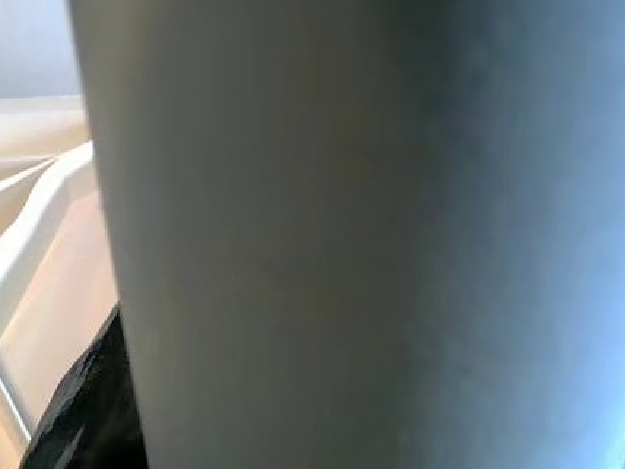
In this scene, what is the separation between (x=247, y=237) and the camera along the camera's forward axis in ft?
0.175

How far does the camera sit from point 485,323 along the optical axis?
0.180 ft

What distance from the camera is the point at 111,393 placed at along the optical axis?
64 mm

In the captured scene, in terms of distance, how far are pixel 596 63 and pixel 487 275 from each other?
19 millimetres

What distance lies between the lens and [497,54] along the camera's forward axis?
0.046m

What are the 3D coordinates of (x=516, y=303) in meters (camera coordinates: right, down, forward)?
(0.018, 0.006, 0.054)

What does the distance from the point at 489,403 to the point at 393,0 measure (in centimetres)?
3.8

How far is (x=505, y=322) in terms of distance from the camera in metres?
0.055

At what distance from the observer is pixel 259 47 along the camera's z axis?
0.047 meters

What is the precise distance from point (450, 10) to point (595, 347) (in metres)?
0.034

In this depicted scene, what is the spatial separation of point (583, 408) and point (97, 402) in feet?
0.162

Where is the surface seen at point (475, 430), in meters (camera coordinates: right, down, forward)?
(0.016, 0.019, 0.059)

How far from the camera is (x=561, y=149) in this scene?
49 mm

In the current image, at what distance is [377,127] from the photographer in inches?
1.90

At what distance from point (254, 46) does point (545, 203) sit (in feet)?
0.090

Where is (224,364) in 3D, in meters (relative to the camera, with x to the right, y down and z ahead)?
(-0.009, 0.013, 0.059)

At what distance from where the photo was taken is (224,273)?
55 millimetres

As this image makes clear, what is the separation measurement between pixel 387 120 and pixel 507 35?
0.011 m
